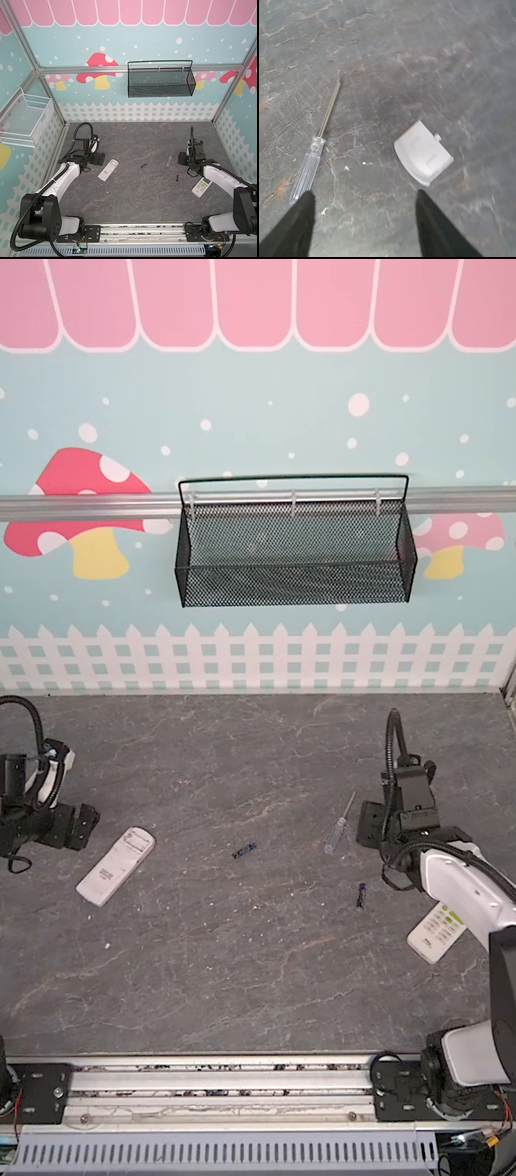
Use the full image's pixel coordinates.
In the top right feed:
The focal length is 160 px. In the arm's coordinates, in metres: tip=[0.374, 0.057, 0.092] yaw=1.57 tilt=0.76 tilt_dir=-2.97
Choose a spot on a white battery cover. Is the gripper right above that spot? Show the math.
White battery cover: at (423, 152)
Going straight down, the gripper lands at: (375, 182)
Error right in the image ≈ 0.050 m
Error up in the image ≈ 0.028 m
Image right, in the arm's axes = (cos(yaw), sin(yaw)) = (cos(1.57), sin(1.57)) = (0.001, 1.000)
Image up, in the arm's axes = (-sin(yaw), cos(yaw)) = (-1.000, 0.001)
Move = error right * image right + error up * image up = 0.050 * (0.001, 1.000) + 0.028 * (-1.000, 0.001) = (-0.028, 0.050) m
New position = tip + move = (0.374, 0.057) + (-0.028, 0.050) = (0.346, 0.107) m
Length of the move = sqrt((-0.028)^2 + 0.050^2) = 0.057 m
Lined up (within 0.02 m)? 0.057 >= 0.02, so no
